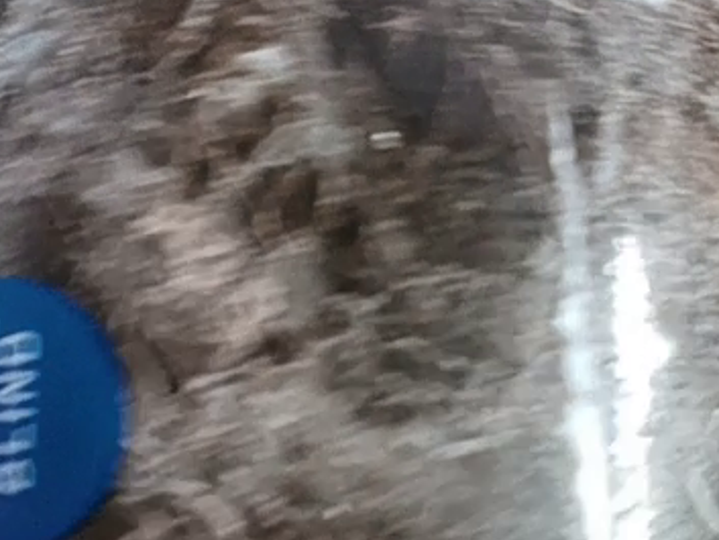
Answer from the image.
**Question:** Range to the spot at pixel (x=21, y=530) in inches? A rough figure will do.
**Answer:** roughly 4 in

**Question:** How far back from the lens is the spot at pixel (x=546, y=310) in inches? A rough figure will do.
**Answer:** roughly 5 in

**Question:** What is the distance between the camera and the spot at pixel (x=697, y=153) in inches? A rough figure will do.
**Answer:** roughly 5 in

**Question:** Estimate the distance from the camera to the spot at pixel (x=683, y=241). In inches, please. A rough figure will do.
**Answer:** roughly 5 in

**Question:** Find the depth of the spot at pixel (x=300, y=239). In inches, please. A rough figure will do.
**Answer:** roughly 5 in

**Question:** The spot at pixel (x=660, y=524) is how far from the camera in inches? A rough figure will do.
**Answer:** roughly 4 in

